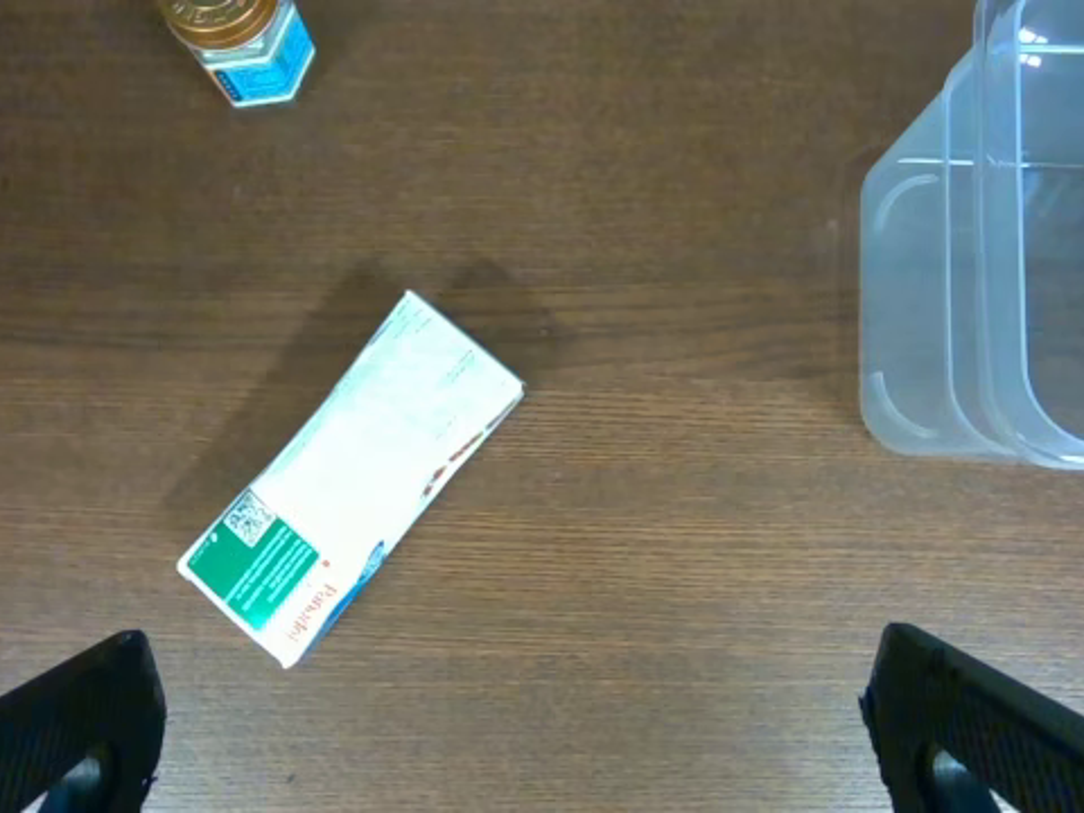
**Question:** Ignore everything else; how wide is the white-and-green box at (281, 563)? Give it in centimeters. Just the number.
**Answer:** 4.6

**Question:** Distance between the small labelled jar at (245, 35) and the white-and-green box at (281, 563) please
Give it in centimeters. Just the number.
**Answer:** 17.9

**Question:** What's the end-to-end length of the white-and-green box at (281, 563)? Give it in centimeters. Just the number.
**Answer:** 11.6

